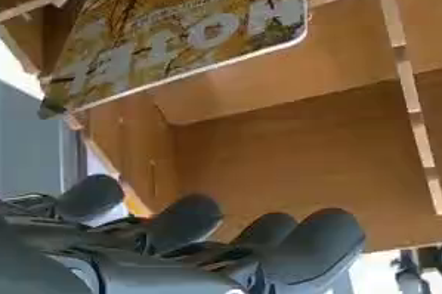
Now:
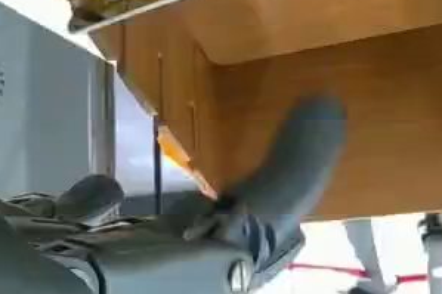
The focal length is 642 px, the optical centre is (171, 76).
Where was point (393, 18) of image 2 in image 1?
[328, 81]
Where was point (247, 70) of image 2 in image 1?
[202, 129]
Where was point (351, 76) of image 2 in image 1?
[293, 133]
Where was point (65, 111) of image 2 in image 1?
[38, 163]
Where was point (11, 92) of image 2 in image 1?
out of view
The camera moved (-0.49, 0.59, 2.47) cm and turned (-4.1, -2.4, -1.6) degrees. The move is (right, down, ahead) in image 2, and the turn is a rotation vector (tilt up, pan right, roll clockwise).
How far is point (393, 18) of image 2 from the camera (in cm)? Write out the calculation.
Same point in image 1: (328, 81)
Lens distortion: small
Without the rotation = (328, 81) rotated by (4.1, 2.4, 1.6) degrees = (358, 40)
Shift in x = 358 - 393 = -35 px
Pixels from centre = 358 - 171 = 187 px
Depth = (focal length * move right - pixels from centre * move ahead) / shift = (642 * (-0.49) - 187 * 2.47) / (-35) = (-314.58 - 461.89) / (-35) = -776.47 / (-35) = 22.2 cm
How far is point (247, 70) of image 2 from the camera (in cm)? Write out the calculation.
Same point in image 1: (202, 129)
Lens distortion: small
Without the rotation = (202, 129) rotated by (4.1, 2.4, 1.6) degrees = (228, 84)
Shift in x = 228 - 247 = -19 px
Pixels from centre = 228 - 171 = 57 px
Depth = (focal length * move right - pixels from centre * move ahead) / shift = (642 * (-0.49) - 57 * 2.47) / (-19) = (-314.58 - 140.79) / (-19) = -455.37 / (-19) = 24.0 cm
